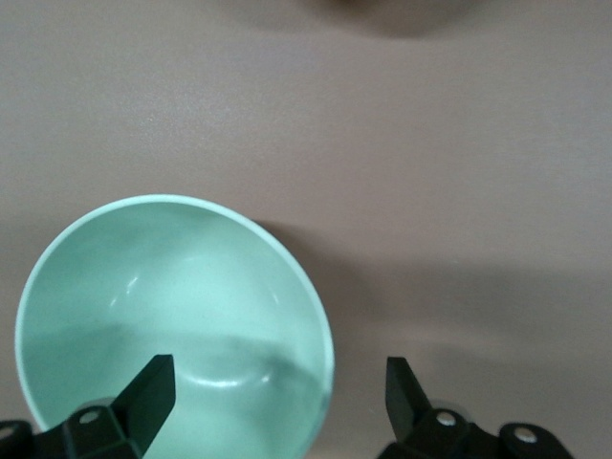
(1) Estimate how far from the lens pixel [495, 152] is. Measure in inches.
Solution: Roughly 7.2 inches.
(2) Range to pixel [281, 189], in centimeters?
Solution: I'd estimate 19.5 centimeters.
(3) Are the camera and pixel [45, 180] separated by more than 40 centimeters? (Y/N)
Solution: N
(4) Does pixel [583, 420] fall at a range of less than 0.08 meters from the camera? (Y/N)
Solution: N
